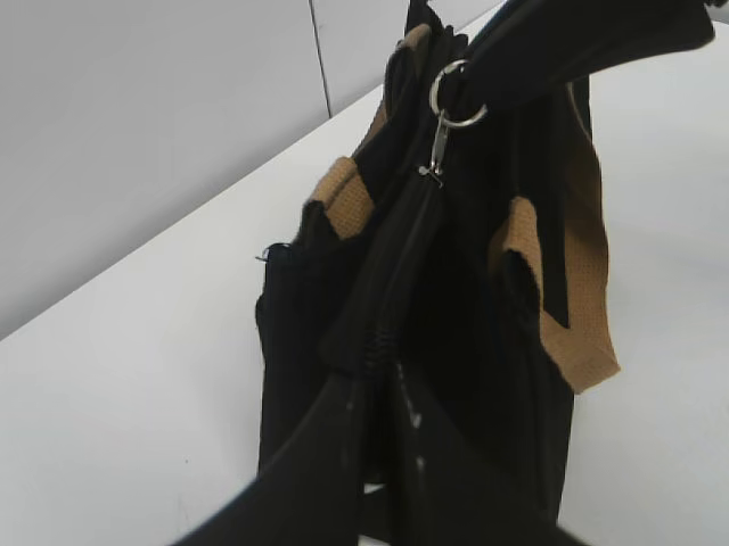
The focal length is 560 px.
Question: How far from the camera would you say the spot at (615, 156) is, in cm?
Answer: About 45.9 cm from the camera.

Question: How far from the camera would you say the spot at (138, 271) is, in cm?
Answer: About 41.7 cm from the camera.

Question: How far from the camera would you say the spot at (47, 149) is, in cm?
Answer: About 36.6 cm from the camera.

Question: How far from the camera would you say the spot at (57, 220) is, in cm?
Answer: About 39.3 cm from the camera.

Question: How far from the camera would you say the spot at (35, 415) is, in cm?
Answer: About 34.7 cm from the camera.

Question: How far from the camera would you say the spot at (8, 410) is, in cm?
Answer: About 35.1 cm from the camera.

